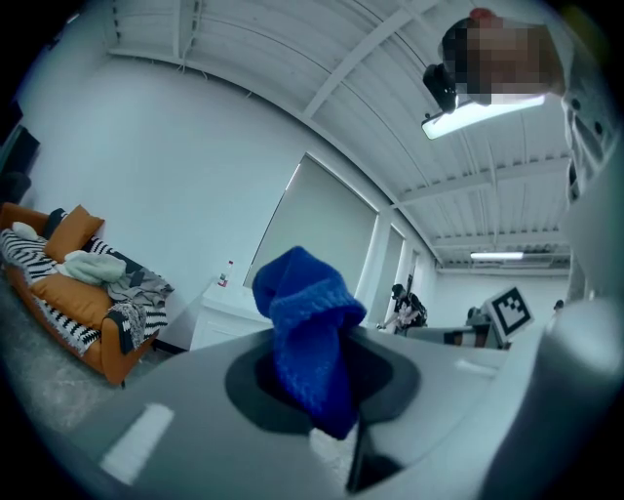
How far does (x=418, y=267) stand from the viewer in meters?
3.174

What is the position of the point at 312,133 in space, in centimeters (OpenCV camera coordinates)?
(-2.9, -147.3, 158.6)

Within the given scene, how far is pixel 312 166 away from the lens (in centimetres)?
177.4

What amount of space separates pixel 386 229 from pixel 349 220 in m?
0.728

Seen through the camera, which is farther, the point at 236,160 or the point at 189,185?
the point at 236,160

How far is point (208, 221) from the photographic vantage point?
1.038m

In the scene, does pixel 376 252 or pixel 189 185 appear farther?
pixel 376 252

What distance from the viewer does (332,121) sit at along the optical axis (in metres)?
1.448

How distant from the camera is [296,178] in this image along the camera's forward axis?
1.658m

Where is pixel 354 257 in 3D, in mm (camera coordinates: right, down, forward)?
(580, 121, 2103)

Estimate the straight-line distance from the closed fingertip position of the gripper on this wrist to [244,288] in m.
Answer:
1.273

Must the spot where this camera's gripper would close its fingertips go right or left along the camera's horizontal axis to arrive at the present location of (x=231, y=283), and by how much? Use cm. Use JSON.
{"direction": "left", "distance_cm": 70.3}

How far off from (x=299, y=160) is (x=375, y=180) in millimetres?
1147

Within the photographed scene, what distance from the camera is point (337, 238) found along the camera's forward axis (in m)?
1.950

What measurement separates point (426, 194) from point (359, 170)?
1.082 meters

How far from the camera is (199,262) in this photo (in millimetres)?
995

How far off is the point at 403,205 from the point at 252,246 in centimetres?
235.4

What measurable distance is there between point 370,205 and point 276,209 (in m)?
1.571

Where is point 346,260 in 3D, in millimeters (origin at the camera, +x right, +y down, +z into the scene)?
(446, 157, 2022)

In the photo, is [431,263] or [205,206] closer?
[205,206]

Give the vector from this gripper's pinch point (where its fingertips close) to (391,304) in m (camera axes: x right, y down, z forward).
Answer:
(1.494, 1.028, 2.481)

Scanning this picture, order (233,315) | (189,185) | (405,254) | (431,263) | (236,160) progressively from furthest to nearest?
(431,263), (405,254), (236,160), (189,185), (233,315)

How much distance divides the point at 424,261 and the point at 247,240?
384.9cm

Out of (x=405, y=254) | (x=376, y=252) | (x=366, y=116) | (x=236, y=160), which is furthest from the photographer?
(x=405, y=254)

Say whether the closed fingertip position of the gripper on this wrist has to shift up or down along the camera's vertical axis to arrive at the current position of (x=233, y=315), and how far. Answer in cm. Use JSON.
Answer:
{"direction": "down", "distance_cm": 32.0}

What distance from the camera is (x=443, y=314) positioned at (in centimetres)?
305.5

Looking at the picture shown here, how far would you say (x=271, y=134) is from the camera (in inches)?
52.01
